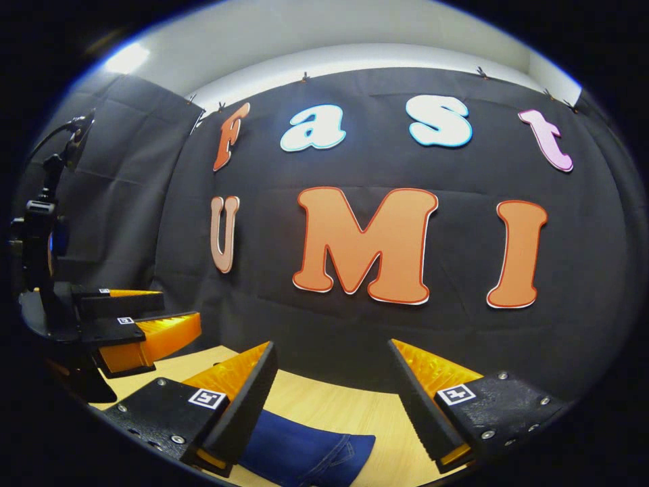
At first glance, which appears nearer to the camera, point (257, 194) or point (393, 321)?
point (393, 321)

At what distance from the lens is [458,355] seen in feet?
1.405

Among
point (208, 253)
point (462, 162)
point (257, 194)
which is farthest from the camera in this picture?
point (208, 253)

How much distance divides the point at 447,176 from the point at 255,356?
0.574 m

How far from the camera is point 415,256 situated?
48.0 centimetres

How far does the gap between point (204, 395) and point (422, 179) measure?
1.928 feet

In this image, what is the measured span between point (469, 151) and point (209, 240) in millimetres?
960

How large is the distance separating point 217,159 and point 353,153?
60.0 cm

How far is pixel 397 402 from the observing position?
472 millimetres

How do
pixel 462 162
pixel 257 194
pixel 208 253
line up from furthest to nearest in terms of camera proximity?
pixel 208 253
pixel 257 194
pixel 462 162

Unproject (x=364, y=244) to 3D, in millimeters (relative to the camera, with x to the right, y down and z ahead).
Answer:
(97, 3, 526)

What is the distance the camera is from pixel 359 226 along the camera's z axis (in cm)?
53.6

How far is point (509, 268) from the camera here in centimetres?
38.8

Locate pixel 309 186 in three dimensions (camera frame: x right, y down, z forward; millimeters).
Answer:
(-44, -189, 612)

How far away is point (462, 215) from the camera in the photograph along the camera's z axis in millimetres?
446

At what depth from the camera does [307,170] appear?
2.040ft

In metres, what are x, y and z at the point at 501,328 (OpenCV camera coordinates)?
(0.469, 0.250, 0.383)

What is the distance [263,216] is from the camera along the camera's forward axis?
661 mm

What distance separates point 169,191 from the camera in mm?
869

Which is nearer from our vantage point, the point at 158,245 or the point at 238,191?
the point at 238,191

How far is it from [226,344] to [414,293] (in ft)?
2.602

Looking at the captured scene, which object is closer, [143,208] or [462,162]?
[462,162]

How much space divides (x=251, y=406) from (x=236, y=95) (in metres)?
1.437
